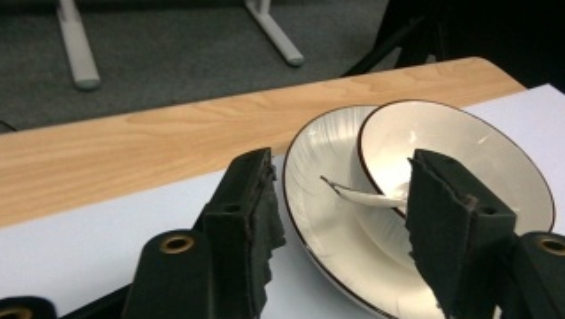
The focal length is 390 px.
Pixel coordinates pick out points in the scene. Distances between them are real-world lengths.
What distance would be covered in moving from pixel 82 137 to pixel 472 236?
29.4cm

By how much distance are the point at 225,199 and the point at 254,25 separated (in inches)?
67.20

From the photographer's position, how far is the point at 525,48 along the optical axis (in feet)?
3.17

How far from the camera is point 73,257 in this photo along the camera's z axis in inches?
8.37

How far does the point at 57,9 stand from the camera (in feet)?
4.73

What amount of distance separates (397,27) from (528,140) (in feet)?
3.78

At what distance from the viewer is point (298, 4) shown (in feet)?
6.26

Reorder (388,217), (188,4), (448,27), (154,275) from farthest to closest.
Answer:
(188,4) → (448,27) → (388,217) → (154,275)

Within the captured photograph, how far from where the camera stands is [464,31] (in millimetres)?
1165

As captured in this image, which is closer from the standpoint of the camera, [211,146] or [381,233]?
[381,233]

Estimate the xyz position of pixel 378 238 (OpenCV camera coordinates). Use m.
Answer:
(0.053, 0.044, 0.210)

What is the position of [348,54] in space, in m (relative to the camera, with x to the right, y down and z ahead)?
(0.285, -0.455, 1.660)

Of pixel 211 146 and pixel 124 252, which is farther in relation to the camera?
pixel 211 146

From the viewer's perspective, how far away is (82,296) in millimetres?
199

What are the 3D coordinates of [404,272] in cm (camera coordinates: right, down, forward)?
(7.1, 6.6, 21.9)

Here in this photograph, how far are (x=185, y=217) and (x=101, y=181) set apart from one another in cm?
7.4

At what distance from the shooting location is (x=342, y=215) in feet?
0.82

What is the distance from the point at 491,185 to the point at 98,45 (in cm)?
145.4

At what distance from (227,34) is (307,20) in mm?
429

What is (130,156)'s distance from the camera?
292mm

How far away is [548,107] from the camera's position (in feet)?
1.41

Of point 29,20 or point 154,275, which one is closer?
point 154,275

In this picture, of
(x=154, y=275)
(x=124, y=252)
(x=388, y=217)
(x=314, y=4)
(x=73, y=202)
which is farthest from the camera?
(x=314, y=4)
